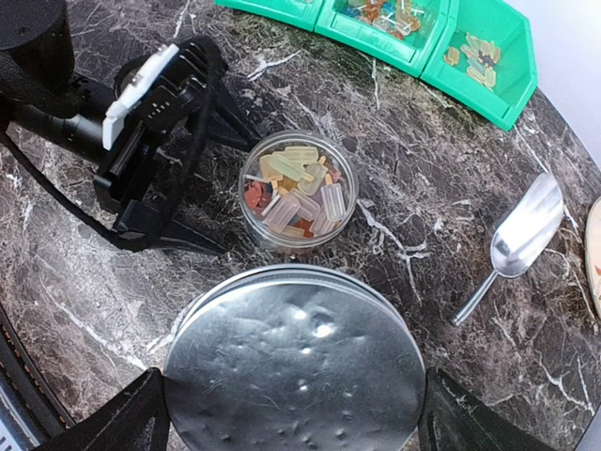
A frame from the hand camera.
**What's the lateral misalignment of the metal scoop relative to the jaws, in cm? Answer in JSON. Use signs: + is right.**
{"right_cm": 21.1}

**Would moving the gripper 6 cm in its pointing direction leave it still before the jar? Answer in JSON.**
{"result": true}

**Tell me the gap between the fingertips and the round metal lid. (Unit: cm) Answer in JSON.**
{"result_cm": 1.7}

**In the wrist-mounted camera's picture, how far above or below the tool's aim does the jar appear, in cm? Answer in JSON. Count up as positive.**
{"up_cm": 0.9}

